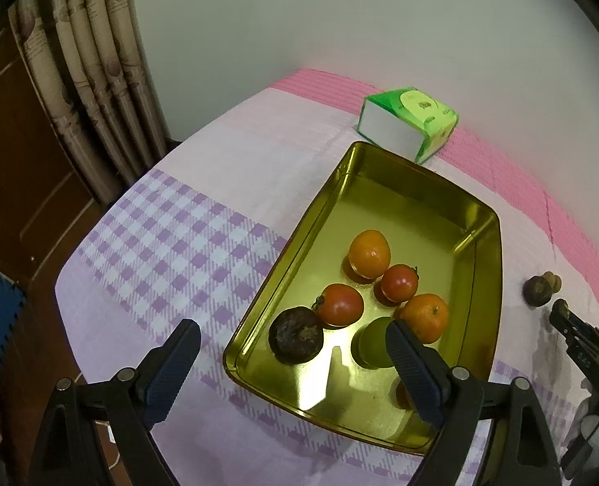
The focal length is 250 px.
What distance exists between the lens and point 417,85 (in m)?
0.370

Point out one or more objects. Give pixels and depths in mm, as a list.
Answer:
- green fruit (370, 344): 157 mm
- green tissue pack (409, 125): 254 mm
- dark mangosteen (296, 334): 157 mm
- gold toffee tin (483, 302): 181 mm
- checked tablecloth (165, 241): 217 mm

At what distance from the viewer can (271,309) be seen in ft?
0.618

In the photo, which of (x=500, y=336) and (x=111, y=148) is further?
(x=111, y=148)

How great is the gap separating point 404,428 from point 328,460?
65 mm

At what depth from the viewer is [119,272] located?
19.5 cm

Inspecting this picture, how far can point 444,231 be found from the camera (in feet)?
0.801

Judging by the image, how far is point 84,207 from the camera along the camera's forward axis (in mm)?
853

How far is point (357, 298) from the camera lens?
0.573 ft

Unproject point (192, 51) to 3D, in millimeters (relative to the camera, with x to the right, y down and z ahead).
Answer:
(-312, -574, 533)

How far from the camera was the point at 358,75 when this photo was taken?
421 mm

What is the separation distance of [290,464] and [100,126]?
3.353 ft

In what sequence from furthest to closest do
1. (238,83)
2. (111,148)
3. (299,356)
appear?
1. (111,148)
2. (238,83)
3. (299,356)

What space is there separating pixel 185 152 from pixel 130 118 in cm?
75.6

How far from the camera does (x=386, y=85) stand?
408mm

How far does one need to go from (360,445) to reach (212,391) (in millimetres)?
121

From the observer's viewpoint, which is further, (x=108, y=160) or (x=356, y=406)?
(x=108, y=160)

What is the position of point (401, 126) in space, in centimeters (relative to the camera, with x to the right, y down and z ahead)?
(12.4, -14.2, 26.3)
